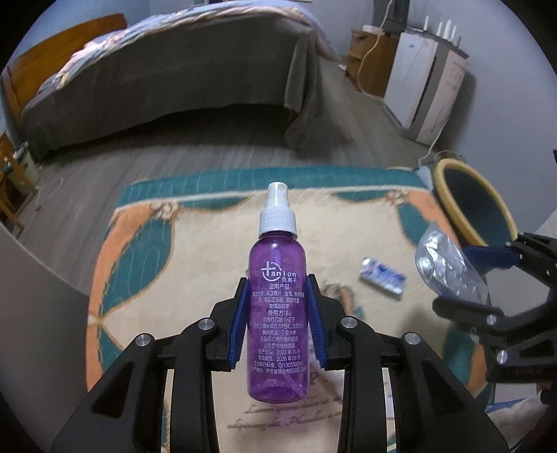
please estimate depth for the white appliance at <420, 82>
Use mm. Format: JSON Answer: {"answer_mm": 642}
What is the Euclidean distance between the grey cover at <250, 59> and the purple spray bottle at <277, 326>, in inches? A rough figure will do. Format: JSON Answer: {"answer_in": 28}
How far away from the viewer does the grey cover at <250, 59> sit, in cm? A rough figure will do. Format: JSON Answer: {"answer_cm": 51}
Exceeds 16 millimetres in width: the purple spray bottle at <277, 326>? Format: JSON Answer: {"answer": true}
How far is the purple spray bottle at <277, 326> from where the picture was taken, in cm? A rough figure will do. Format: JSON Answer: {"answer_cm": 9}
